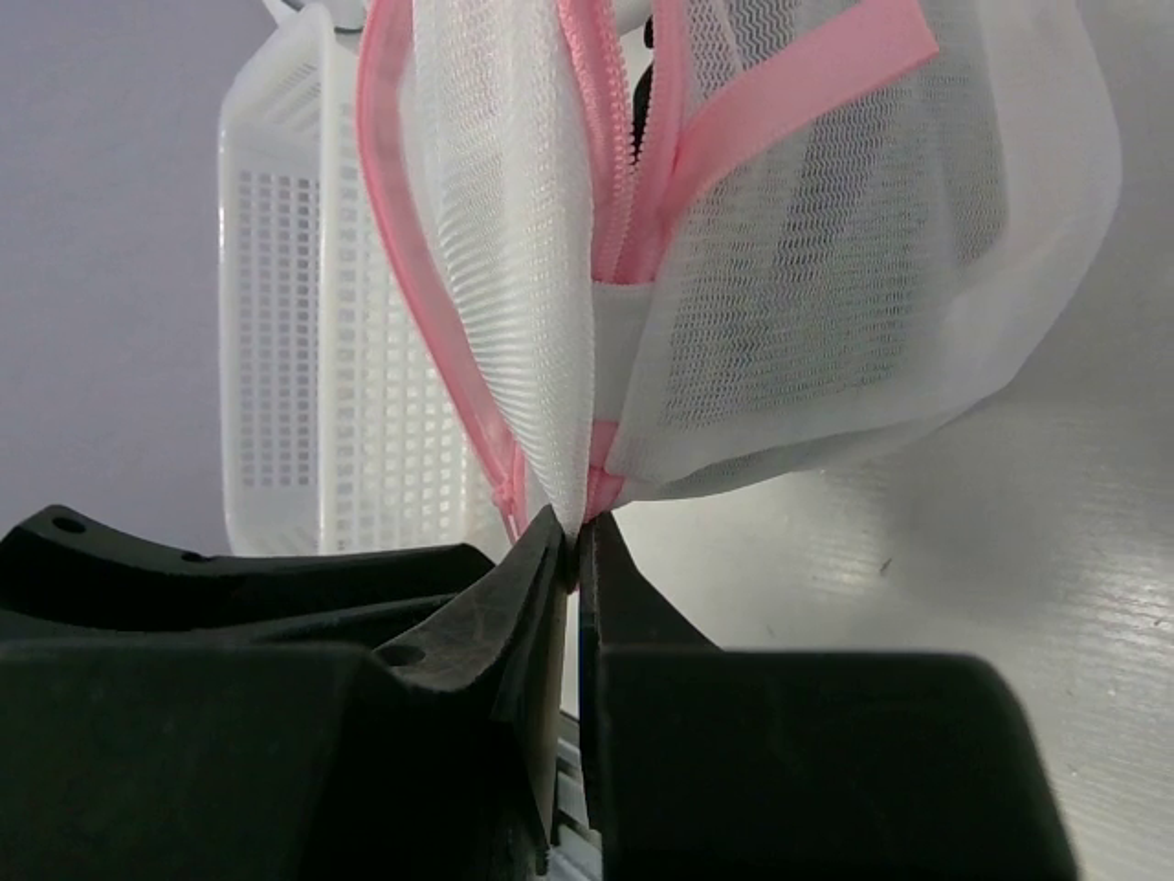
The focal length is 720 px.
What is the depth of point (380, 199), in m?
0.20
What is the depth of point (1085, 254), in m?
0.18
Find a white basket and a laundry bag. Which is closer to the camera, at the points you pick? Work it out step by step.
White basket: pixel (349, 459), depth ≈ 38.8 cm
Laundry bag: pixel (857, 206), depth ≈ 13.1 cm
Compare the depths: 13.1 < 38.8
Closer to the camera: laundry bag
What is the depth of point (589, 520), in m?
0.13
